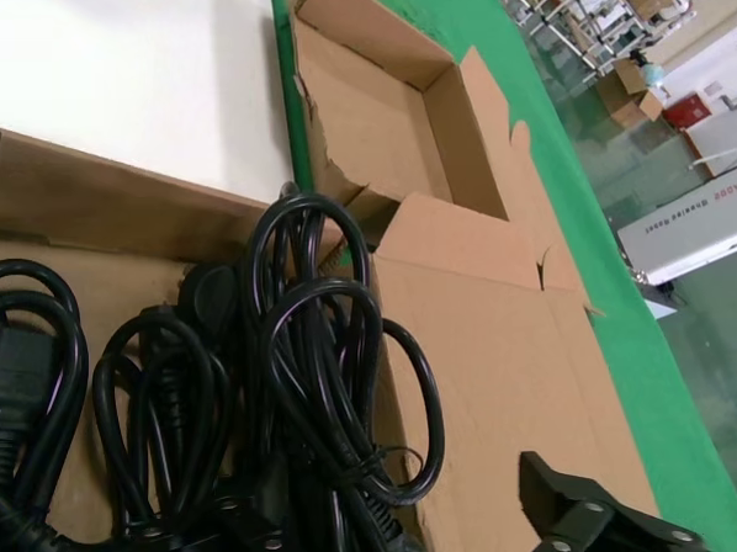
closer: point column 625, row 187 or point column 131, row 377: point column 131, row 377
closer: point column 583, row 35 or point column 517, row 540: point column 517, row 540
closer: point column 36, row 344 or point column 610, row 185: point column 36, row 344
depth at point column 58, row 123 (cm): 26.6
